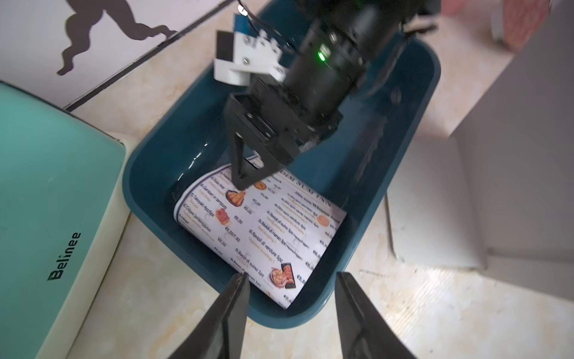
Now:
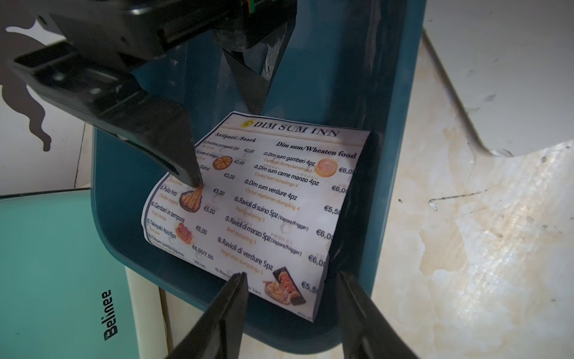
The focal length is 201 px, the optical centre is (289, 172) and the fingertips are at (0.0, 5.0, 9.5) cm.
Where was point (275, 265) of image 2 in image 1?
[284, 260]
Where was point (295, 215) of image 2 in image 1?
[303, 237]
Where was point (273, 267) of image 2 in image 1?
[283, 261]
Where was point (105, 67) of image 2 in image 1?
[267, 122]
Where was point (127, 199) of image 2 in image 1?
[156, 168]
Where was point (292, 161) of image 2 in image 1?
[304, 207]
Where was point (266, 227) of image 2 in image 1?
[284, 236]
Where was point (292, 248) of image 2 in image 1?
[297, 254]
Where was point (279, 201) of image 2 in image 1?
[295, 226]
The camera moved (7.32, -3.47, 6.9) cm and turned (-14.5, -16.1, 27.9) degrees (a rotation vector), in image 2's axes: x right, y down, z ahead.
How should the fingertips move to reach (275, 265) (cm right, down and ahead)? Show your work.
Same point in image 1: (284, 260)
Lens distortion: small
Without the rotation = (284, 260) rotated by (14.5, 16.1, -27.9) degrees = (368, 188)
Disparity in x = 368 - 275 = 93 px
Pixels from centre = 368 - 289 = 79 px
Depth = (focal length * move right - pixels from centre * move ahead) / disparity = (201 * 7.32 - 79 * 6.9) / 93 = (1471.32 - 545.1) / 93 = 926.22 / 93 = 10.0 cm
Right of the camera ~ -0.7 cm
Down from the camera ~ 4.3 cm
Offset = (right, down, depth) - fingertips = (-0.7, 4.3, 10.0) - (0.0, 5.0, 9.5) = (-0.7, -0.7, 0.5) cm
Would the fingertips close on that exact spot? maybe
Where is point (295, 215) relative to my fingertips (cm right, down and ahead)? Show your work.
Same point in image 1: (303, 237)
Lens distortion: small
Without the rotation = (303, 237) rotated by (14.5, 16.1, -27.9) degrees = (377, 160)
Disparity in x = 377 - 295 = 82 px
Pixels from centre = 377 - 289 = 88 px
Depth = (focal length * move right - pixels from centre * move ahead) / disparity = (201 * 7.32 - 88 * 6.9) / 82 = (1471.32 - 607.2) / 82 = 864.12 / 82 = 10.5 cm
Right of the camera = (x - centre x) * depth / focal length = (295 - 289) * 10.5 / 201 = 0.3 cm
Down from the camera = (y - centre y) * depth / focal length = (215 - 172) * 10.5 / 201 = 2.2 cm
Offset = (right, down, depth) - fingertips = (0.3, 2.2, 10.5) - (0.0, 5.0, 9.5) = (0.3, -2.8, 1.0) cm
Would the fingertips close on that exact spot? no
